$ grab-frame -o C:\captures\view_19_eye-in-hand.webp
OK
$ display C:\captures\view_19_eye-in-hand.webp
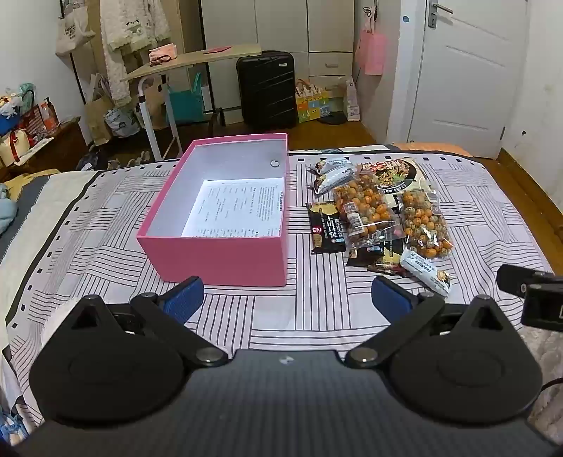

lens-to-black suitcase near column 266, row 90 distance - 151 cm
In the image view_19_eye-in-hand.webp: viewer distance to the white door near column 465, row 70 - 106 cm
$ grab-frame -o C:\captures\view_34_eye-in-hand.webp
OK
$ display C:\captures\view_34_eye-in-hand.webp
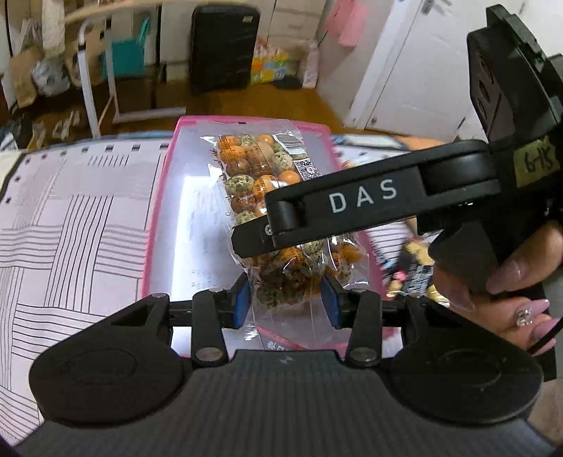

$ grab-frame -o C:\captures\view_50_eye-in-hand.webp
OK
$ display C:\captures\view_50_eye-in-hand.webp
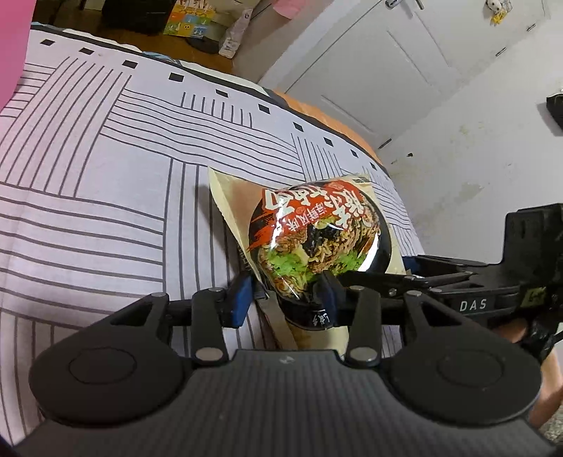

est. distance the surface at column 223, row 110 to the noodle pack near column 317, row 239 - 17 cm
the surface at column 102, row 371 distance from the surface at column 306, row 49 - 119 cm
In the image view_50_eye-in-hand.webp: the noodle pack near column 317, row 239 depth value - 15 cm
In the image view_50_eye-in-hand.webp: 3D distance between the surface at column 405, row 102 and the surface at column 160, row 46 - 136 cm
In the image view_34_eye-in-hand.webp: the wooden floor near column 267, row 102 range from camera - 142 cm
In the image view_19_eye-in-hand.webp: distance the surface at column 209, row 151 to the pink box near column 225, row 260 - 29 cm
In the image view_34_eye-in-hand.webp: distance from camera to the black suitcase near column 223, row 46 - 117 cm
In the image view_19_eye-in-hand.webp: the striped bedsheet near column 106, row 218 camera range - 51 cm
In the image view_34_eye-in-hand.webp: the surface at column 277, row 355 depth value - 6 cm
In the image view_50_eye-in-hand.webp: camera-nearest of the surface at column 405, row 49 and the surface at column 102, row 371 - the surface at column 102, row 371
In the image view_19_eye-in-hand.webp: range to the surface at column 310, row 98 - 171 cm
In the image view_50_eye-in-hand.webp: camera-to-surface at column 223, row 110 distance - 24 cm
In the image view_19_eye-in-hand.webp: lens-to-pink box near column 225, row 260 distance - 34 cm
